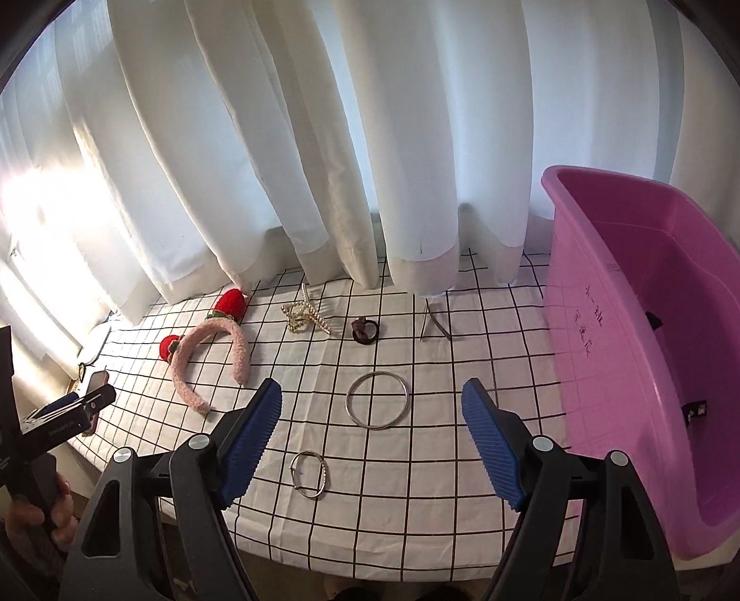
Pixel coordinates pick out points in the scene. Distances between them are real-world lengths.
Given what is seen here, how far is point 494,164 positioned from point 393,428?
1.057ft

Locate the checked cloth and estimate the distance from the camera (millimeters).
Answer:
(417, 465), 254 millimeters

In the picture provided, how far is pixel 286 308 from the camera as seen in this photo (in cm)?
38.9

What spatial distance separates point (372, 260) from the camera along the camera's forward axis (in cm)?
40.7

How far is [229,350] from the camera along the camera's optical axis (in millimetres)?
412

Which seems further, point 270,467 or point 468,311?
point 468,311

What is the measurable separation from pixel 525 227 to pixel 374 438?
0.305 m

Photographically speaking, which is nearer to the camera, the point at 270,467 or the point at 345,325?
the point at 270,467

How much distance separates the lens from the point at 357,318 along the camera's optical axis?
40.1 cm

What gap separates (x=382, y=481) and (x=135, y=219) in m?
0.549

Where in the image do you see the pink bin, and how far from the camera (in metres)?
[606,323], 0.157 metres

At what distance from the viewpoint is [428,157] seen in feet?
0.885

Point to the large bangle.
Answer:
(378, 399)

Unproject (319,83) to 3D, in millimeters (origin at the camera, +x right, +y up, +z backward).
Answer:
(-54, 231, -241)

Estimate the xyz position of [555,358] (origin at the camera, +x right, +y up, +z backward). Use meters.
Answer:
(0.223, -0.067, -0.293)

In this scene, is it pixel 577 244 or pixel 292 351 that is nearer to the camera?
pixel 577 244

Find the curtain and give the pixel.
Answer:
[370, 134]

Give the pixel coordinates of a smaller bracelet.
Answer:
[310, 473]

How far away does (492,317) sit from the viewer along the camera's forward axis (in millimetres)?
355

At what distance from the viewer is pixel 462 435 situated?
264 millimetres

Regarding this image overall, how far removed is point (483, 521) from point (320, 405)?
223 millimetres

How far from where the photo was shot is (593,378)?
17.6 cm
